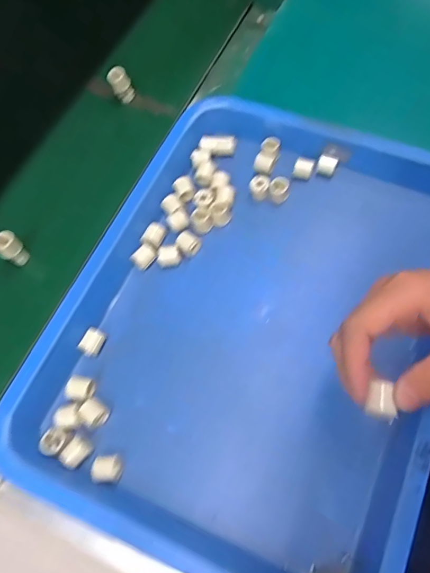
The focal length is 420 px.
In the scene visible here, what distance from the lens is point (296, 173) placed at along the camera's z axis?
0.46 m

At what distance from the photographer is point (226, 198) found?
444 millimetres

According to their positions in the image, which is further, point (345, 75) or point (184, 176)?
point (345, 75)

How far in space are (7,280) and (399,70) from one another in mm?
1318

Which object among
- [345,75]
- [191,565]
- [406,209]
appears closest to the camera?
[191,565]

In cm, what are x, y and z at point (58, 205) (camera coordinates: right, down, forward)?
(-20.3, -10.6, 56.1)

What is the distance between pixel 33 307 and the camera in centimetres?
52.8

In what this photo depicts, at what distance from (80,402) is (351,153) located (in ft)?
1.22

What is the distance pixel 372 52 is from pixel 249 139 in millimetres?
1033

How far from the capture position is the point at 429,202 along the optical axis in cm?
42.9

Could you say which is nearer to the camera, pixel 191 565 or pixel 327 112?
pixel 191 565

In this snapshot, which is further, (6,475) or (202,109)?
(202,109)

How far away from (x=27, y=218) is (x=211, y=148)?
255 mm

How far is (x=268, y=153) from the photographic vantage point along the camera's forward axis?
46.1 centimetres

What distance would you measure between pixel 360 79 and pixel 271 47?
0.33m

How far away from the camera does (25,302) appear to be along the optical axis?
0.53 m

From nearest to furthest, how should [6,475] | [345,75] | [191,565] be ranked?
[191,565] < [6,475] < [345,75]

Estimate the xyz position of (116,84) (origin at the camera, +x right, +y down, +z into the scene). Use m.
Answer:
(-0.120, -0.250, 0.523)

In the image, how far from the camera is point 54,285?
0.55 m

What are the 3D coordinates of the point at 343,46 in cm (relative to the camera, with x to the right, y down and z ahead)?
(38.8, -72.0, 121.7)

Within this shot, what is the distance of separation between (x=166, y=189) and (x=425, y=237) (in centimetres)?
28.2

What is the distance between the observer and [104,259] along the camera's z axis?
448 millimetres

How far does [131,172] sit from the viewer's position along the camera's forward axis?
1.866ft
